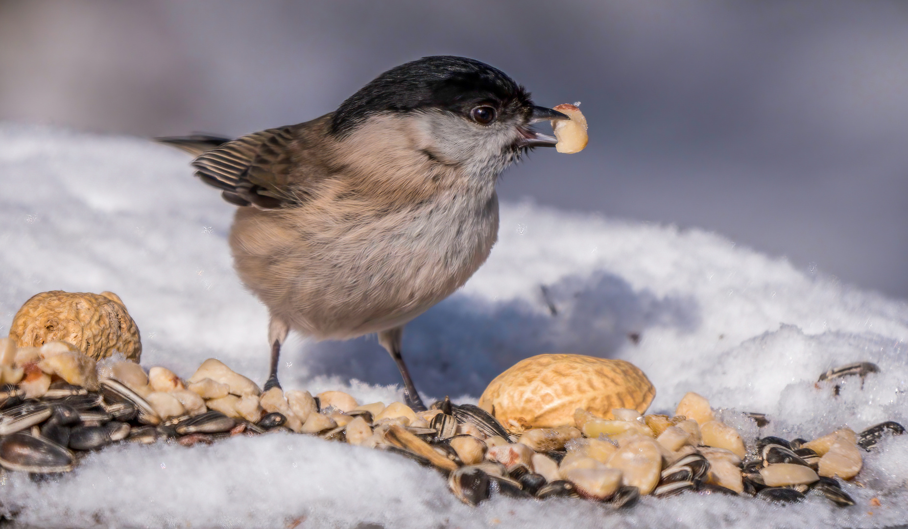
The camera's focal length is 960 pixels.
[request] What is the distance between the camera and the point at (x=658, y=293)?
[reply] It's 244 millimetres away.
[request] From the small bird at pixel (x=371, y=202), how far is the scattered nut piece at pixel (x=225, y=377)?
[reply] Around 39 millimetres.
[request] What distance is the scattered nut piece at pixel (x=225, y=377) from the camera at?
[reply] Around 155 millimetres.
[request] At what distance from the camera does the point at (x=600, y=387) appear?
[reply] It's about 162 millimetres away.
